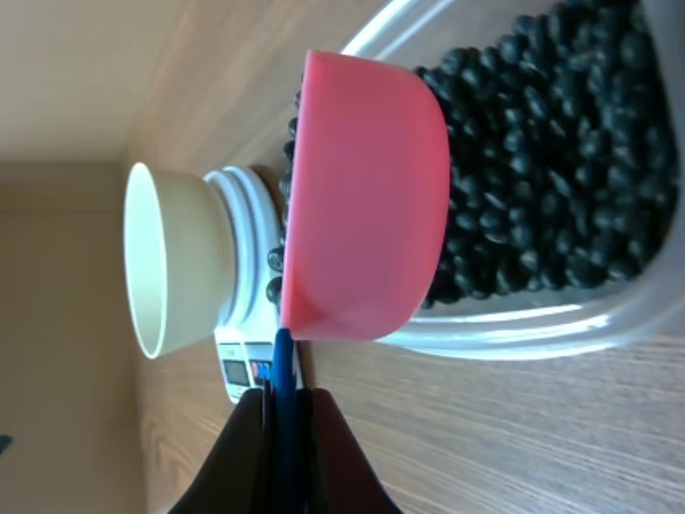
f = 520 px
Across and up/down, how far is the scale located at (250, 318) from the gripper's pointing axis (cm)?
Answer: left 3.5 cm, down 18.7 cm
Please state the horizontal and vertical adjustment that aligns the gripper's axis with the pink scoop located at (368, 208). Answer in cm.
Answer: right 1.6 cm, up 2.8 cm
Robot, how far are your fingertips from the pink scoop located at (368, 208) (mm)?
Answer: 44 mm
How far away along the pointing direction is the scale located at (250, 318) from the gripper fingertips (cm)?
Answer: 29.8 cm
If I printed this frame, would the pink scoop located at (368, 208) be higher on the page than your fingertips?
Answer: yes
